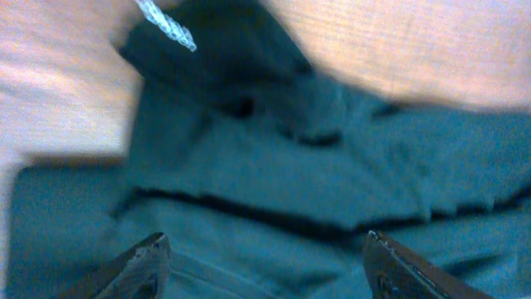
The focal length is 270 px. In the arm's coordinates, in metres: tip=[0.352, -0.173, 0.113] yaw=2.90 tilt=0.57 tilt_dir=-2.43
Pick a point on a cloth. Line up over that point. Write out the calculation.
Cloth: at (279, 163)
Where the gripper would land: (212, 193)
Offset right in the image ≈ 0.054 m
Offset up in the image ≈ 0.023 m
Image right, in the arm's axes = (cos(yaw), sin(yaw)) = (cos(2.90), sin(2.90)) = (-0.971, 0.239)
Image up, in the arm's axes = (-sin(yaw), cos(yaw)) = (-0.239, -0.971)
Move = offset right × image right + offset up × image up = 0.054 × (-0.971, 0.239) + 0.023 × (-0.239, -0.971) = (-0.058, -0.009) m
Goal = tip + move = (0.352, -0.173) + (-0.058, -0.009) = (0.294, -0.182) m
Distance to move = √((-0.058)² + (-0.009)²) = 0.059 m
Lined up to begin with (within 0.02 m)? 0.059 ≥ 0.02, so no
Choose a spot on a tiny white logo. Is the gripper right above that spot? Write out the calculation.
Tiny white logo: at (177, 32)
Where the gripper would land: (212, 193)
Offset right in the image ≈ -0.028 m
Offset up in the image ≈ 0.117 m
Image right, in the arm's axes = (cos(yaw), sin(yaw)) = (cos(2.90), sin(2.90)) = (-0.971, 0.239)
Image up, in the arm's axes = (-sin(yaw), cos(yaw)) = (-0.239, -0.971)
Move = offset right × image right + offset up × image up = -0.028 × (-0.971, 0.239) + 0.117 × (-0.239, -0.971) = (-0.001, -0.120) m
Goal = tip + move = (0.352, -0.173) + (-0.001, -0.120) = (0.351, -0.293) m
Distance to move = √((-0.001)² + (-0.120)²) = 0.120 m
Lined up (within 0.02 m)? 0.120 ≥ 0.02, so no
